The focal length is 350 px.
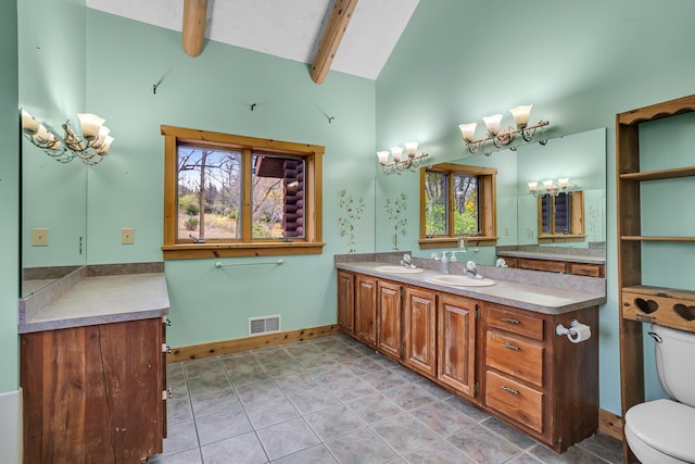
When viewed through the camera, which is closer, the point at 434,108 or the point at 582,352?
the point at 582,352

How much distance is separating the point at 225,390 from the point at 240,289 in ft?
3.40

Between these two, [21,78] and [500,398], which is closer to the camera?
[21,78]

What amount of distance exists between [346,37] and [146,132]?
7.01 ft

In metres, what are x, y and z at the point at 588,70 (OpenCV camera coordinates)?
(1.47, -0.99, 2.11)

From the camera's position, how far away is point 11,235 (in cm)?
140

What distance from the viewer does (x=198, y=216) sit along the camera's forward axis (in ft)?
10.9

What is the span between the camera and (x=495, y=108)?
2.71 m

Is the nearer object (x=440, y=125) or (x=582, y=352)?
(x=582, y=352)

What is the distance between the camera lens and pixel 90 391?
5.08 feet

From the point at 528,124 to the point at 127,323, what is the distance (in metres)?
2.73

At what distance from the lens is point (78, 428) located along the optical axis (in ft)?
5.00

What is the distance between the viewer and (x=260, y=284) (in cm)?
350

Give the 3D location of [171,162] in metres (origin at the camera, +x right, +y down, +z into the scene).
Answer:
(-1.58, -0.62, 3.09)

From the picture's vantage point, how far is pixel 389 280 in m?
3.04

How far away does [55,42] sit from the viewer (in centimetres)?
204

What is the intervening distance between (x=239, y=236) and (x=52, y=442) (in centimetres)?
219

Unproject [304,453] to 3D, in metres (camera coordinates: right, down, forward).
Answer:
(-0.23, 1.19, 1.86)

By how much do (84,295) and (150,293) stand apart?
381mm

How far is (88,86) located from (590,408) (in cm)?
420

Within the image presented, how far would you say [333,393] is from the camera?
2.53 metres

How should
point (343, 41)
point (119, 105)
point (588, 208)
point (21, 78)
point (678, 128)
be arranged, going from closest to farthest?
point (21, 78) < point (678, 128) < point (588, 208) < point (119, 105) < point (343, 41)

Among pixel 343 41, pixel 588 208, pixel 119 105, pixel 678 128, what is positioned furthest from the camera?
pixel 343 41
